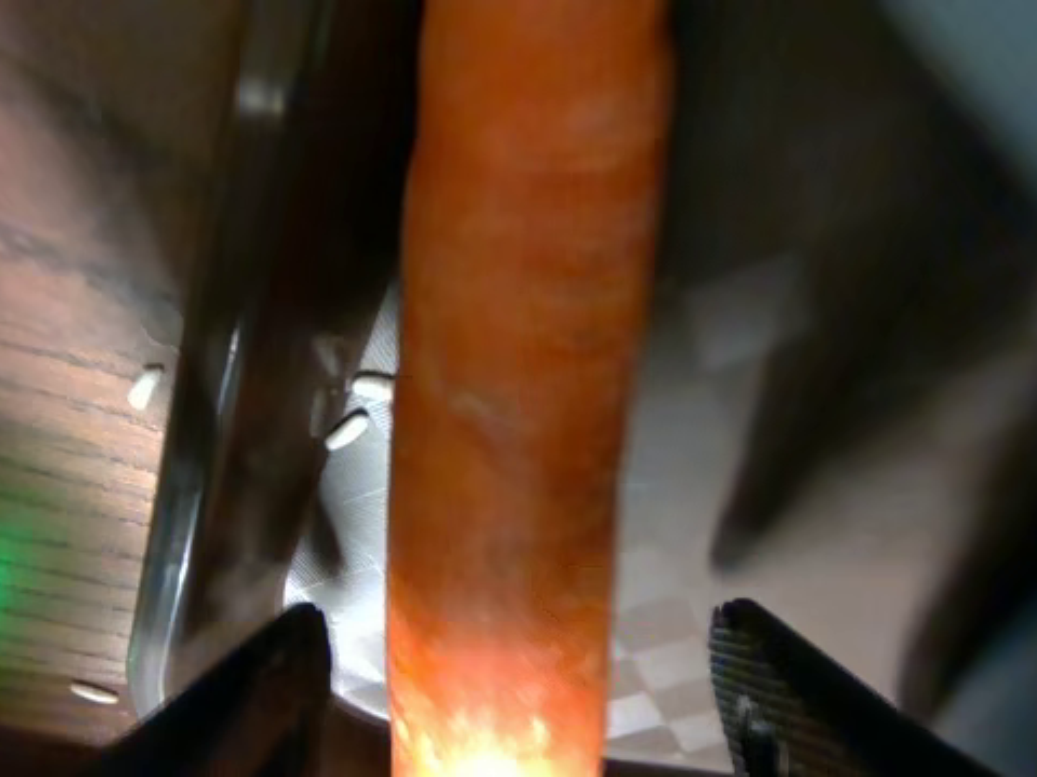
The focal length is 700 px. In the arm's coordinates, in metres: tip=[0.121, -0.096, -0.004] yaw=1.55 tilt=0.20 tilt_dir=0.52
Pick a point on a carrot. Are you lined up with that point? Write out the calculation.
Carrot: at (539, 160)
Where the gripper would land: (510, 593)
Error right in the picture: about 0.002 m
Error up in the picture: about 0.066 m
Picture right, in the arm's axes = (cos(yaw), sin(yaw)) = (cos(1.55), sin(1.55)) = (0.021, 1.000)
Picture up, in the arm's axes = (-sin(yaw), cos(yaw)) = (-1.000, 0.021)
Move = error right * picture right + error up * picture up = 0.002 * (0.021, 1.000) + 0.066 * (-1.000, 0.021) = (-0.066, 0.003) m
Target = tip + move = (0.121, -0.096) + (-0.066, 0.003) = (0.055, -0.093) m
Length of the move = sqrt((-0.066)^2 + 0.003^2) = 0.066 m
Lined up (within 0.02 m)? 0.066 >= 0.02, so no
